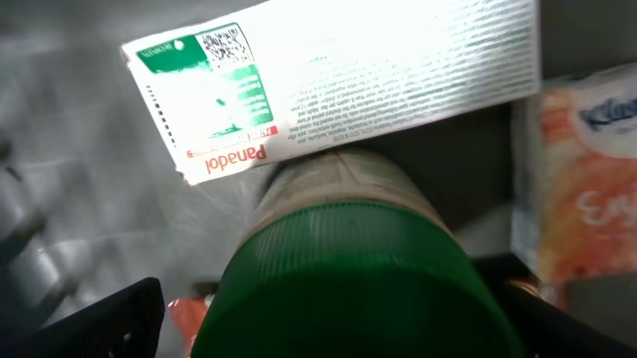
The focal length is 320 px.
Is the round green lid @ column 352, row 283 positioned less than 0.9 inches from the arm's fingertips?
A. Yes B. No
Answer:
B
